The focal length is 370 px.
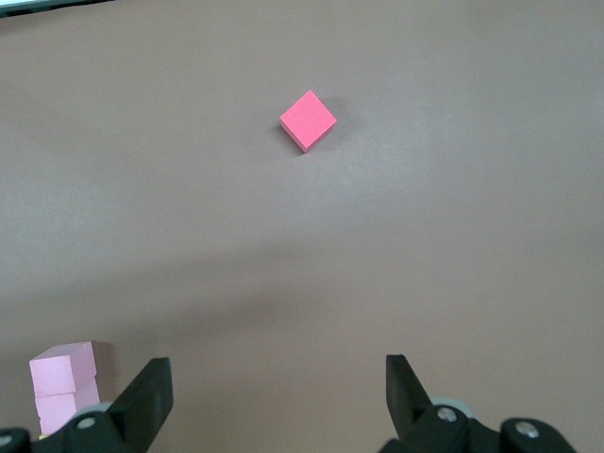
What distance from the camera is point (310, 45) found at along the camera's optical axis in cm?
56.7

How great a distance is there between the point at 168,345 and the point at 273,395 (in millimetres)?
198

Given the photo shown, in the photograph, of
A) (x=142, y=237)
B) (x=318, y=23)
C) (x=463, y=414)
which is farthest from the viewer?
(x=142, y=237)

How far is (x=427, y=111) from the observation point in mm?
576

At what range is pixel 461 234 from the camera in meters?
0.595

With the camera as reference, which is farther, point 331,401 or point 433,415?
point 331,401

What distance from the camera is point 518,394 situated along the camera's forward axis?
62.1 centimetres

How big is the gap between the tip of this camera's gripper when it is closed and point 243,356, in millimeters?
490

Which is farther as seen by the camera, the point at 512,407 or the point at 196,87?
the point at 512,407

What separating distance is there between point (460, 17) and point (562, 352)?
1.887 feet

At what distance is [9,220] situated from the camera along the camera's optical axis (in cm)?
59.8

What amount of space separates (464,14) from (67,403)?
85.6 centimetres

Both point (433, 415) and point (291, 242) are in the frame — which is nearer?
point (433, 415)

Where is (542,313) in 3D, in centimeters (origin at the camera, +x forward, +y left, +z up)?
(60.7, -39.9, -14.4)

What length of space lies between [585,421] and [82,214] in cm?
92.0

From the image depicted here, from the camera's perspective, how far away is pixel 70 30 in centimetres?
56.7

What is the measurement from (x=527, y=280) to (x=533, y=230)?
0.084 metres

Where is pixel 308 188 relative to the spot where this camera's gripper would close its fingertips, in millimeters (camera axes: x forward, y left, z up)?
(425, -17, 124)

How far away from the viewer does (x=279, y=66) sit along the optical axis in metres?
0.570

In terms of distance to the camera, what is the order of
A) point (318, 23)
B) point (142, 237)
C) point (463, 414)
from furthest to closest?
point (142, 237) > point (318, 23) > point (463, 414)

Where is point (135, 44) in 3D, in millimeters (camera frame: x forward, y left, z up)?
(569, 266, 288)

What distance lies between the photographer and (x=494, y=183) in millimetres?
586

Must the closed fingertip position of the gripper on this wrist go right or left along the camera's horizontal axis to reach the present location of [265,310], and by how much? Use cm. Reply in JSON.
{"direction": "left", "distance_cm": 5.4}

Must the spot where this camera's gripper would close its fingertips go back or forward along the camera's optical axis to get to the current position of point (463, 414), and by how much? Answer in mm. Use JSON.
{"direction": "back", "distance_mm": 59}

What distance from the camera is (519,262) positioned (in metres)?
0.598

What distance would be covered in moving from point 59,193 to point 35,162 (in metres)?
0.063

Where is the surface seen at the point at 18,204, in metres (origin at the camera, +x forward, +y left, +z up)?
(0.595, 0.471, 0.039)
